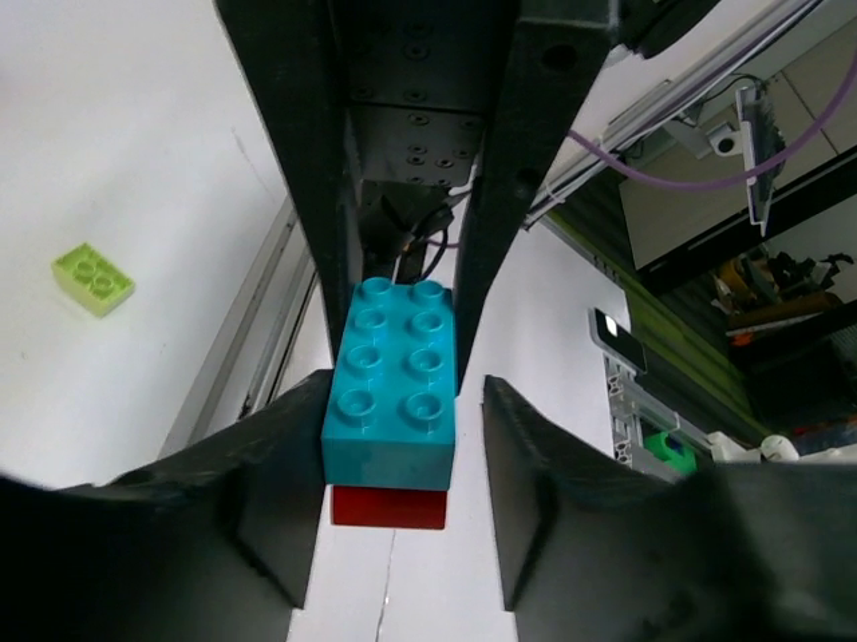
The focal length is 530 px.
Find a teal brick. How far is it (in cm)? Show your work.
Pixel: (393, 395)
Opposite edges: (333, 380), (456, 387)
Span in the image = sqrt((456 - 333)^2 + (387 - 380)^2) = 123 px
True span: about 3.2 cm
Distance from the camera = focal length * true span / span in the image = 530 * 3.2 / 123 = 13.8 cm
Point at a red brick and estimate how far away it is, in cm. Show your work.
Pixel: (388, 507)
Opposite edges: (332, 506), (446, 511)
Span in the image = sqrt((446 - 332)^2 + (511 - 506)^2) = 114 px
True span: about 3.1 cm
Distance from the camera = focal length * true span / span in the image = 530 * 3.1 / 114 = 14.4 cm
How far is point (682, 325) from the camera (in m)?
3.81
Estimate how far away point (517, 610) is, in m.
0.09
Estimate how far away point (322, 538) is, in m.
0.43
